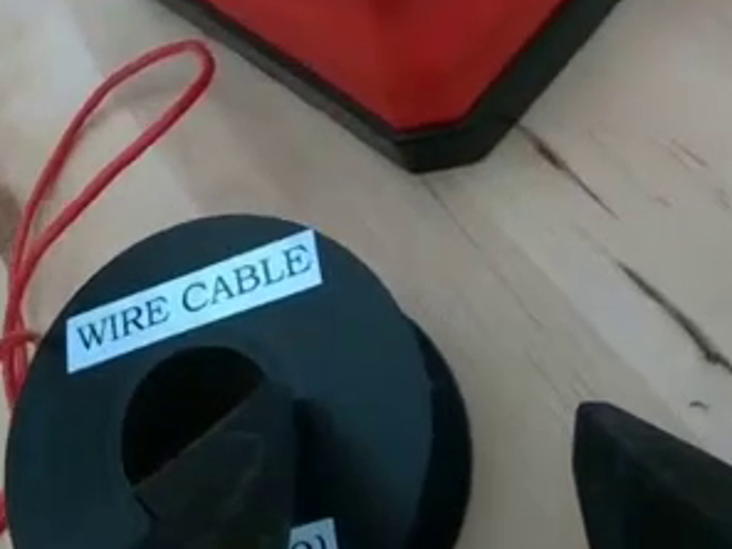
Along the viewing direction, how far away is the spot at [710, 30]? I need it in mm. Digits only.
146
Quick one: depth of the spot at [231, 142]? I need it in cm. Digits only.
17.2
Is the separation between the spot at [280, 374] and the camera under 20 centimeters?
Yep.
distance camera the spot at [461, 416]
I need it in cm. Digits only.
13.5
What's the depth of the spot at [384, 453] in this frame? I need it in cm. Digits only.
10.5
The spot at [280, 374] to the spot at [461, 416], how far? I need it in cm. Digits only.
3.8
